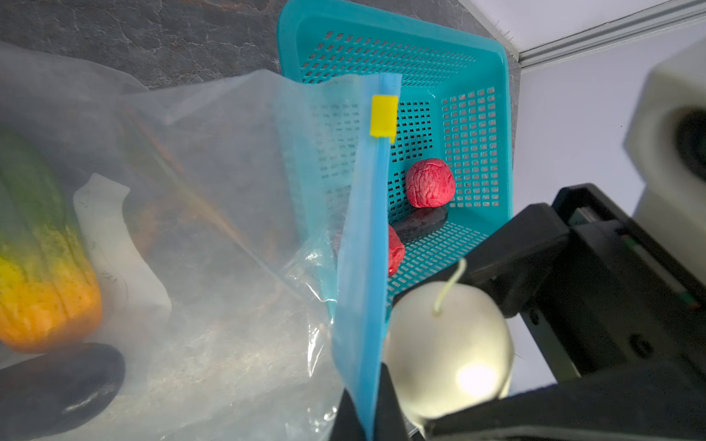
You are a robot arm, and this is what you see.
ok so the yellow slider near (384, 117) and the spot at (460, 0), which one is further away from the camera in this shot the spot at (460, 0)
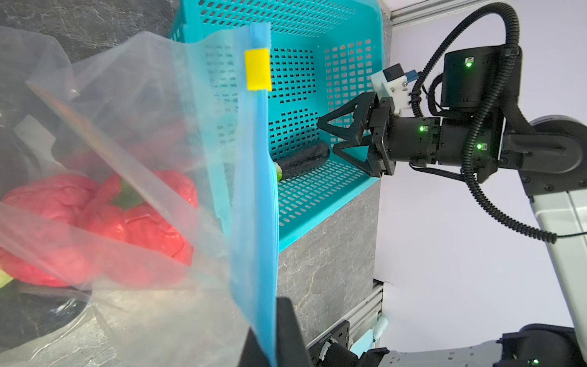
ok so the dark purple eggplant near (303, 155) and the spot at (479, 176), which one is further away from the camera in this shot the dark purple eggplant near (303, 155)
